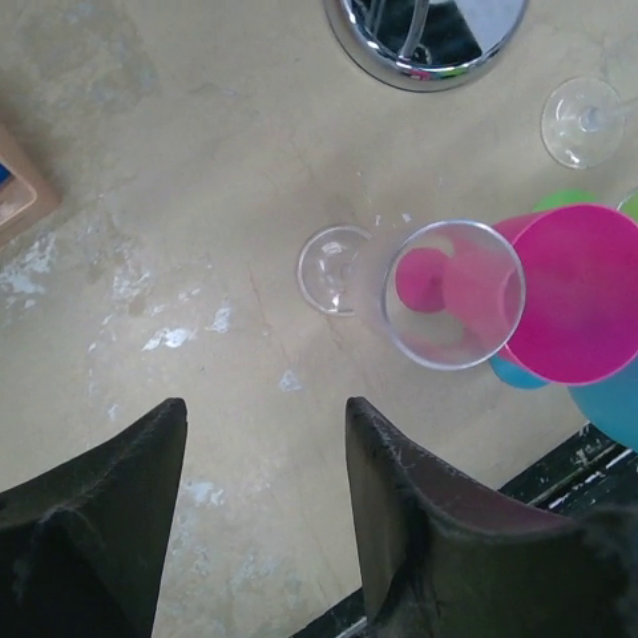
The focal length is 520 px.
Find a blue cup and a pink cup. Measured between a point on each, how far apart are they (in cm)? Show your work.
Blue cup: at (637, 404), depth ~ 24.9 cm
Pink cup: at (593, 271), depth ~ 27.2 cm
Difference in the image plane ~ 6.7 cm
Depth difference = 27.2 - 24.9 = 2.3 cm
Total distance = sqrt(difference in the image plane**2 + depth difference**2) = sqrt(6.7**2 + 2.3**2) = 7.1 cm
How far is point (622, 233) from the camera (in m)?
0.240
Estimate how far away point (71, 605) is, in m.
0.073
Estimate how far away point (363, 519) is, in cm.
12.2
